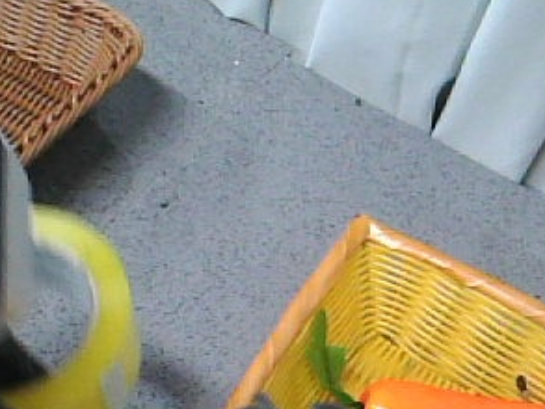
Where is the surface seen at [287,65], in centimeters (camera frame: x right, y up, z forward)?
(1.2, 11.1, 72.9)

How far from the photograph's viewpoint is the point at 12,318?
0.258 meters

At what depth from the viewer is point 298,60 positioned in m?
0.736

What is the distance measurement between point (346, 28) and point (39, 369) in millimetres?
398

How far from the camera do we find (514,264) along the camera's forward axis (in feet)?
2.064

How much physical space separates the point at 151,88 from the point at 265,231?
15.3 centimetres

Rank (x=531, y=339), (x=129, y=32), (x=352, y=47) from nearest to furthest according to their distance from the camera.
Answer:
(x=531, y=339)
(x=129, y=32)
(x=352, y=47)

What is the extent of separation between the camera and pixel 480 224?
0.651m

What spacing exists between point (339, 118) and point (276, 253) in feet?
0.477

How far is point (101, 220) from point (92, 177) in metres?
0.038

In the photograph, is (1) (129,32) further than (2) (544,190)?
No

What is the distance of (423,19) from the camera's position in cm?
62.2

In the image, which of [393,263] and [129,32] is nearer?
[393,263]

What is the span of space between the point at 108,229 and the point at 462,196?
0.257m

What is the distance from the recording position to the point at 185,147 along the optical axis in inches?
25.76

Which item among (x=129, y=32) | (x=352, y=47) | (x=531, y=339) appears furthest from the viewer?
(x=352, y=47)

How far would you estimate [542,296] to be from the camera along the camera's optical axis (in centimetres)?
61.5

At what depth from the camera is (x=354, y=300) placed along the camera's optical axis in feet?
1.770

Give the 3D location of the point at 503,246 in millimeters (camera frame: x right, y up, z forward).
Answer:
(163, -30, 639)

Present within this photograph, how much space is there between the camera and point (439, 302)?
53.9 cm

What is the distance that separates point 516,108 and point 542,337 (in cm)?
18.9

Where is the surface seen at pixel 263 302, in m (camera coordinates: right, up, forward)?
(-0.006, -0.062, 0.578)

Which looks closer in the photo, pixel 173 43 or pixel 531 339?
pixel 531 339
